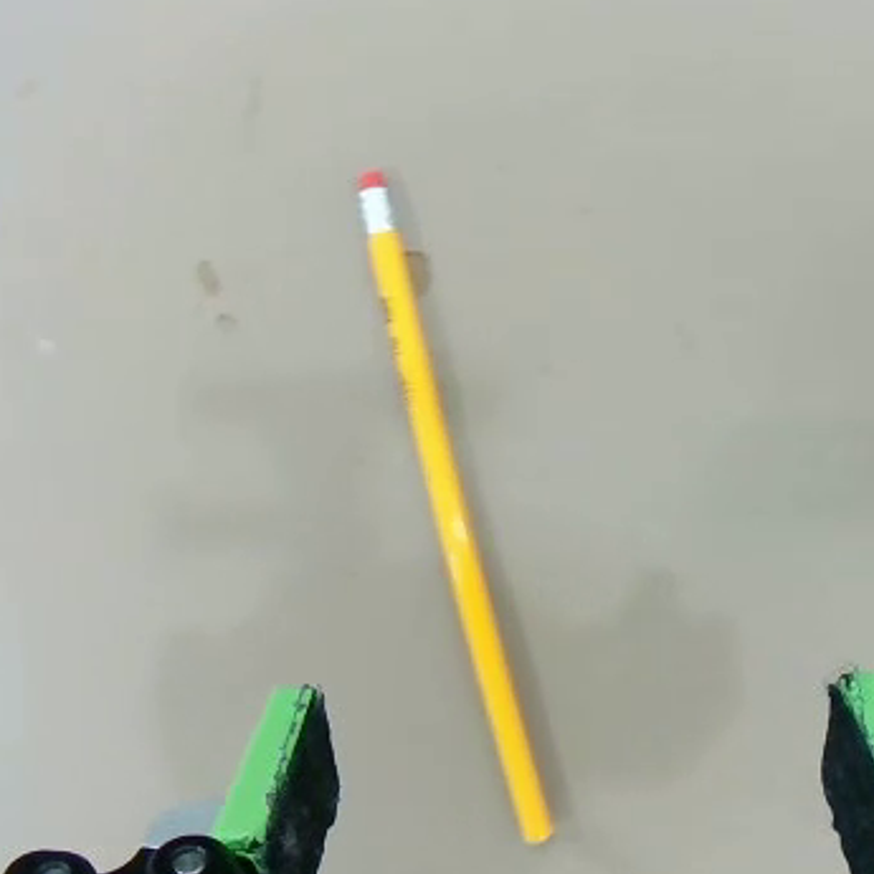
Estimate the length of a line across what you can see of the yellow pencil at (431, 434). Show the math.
Real size ≈ 18.6 cm
Endpoints: (365, 173), (536, 841)
Size in the image = √((536 − 365)² + (841 − 173)²) = 690 px
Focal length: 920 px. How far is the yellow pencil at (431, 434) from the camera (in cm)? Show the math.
Distance = focal length × real size ÷ size in the image = 920 × 18.6 ÷ 690 = 24.8 cm
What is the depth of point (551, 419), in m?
0.242
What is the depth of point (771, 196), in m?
0.244
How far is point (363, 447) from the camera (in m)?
0.240
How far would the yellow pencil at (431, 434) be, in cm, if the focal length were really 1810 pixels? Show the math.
Distance = focal length × real size ÷ size in the image = 1810 × 18.6 ÷ 690 = 48.8 cm
